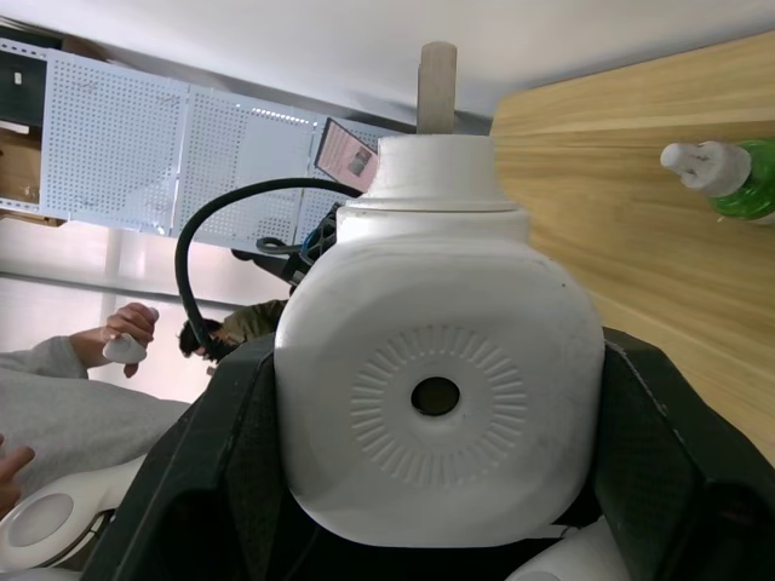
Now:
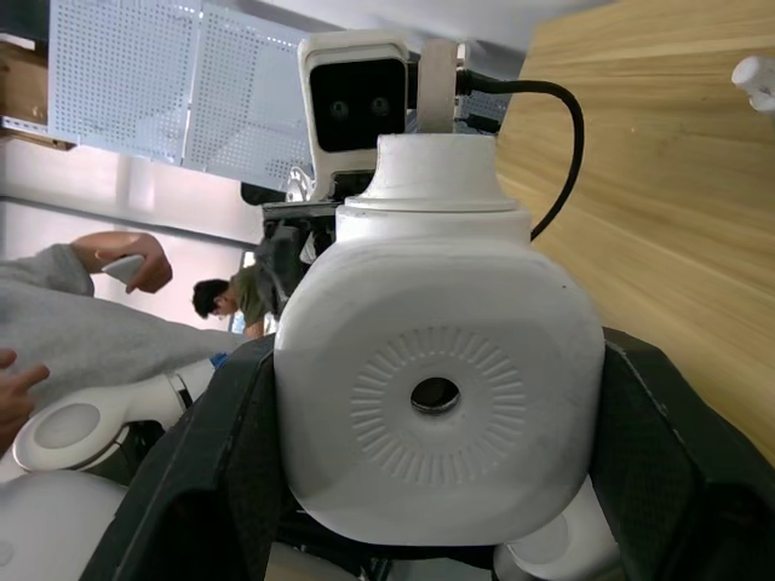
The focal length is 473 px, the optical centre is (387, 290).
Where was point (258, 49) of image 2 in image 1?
[243, 122]
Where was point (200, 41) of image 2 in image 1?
[187, 119]
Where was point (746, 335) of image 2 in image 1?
[708, 393]
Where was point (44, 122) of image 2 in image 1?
[35, 201]
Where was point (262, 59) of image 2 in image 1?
[246, 133]
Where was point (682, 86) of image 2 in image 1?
[629, 157]
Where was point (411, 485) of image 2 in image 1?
moved
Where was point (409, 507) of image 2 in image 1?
moved
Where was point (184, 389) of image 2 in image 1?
hidden
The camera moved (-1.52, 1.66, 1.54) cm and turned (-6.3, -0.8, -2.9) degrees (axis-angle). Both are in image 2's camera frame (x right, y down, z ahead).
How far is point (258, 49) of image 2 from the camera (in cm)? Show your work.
Match in image 1: (243, 122)
Lens distortion: small
Without the rotation = (243, 122) rotated by (6.3, 0.8, 2.9) degrees = (254, 54)
Parallax in y = 54 − 49 = 5 px, too small to triangulate
Estimated depth ≈ 128.2 cm
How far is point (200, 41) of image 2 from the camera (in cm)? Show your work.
Match in image 1: (187, 119)
Lens distortion: small
Without the rotation = (187, 119) rotated by (6.3, 0.8, 2.9) degrees = (196, 48)
Parallax in y = 48 − 41 = 7 px, too small to triangulate
Estimated depth ≈ 125.5 cm
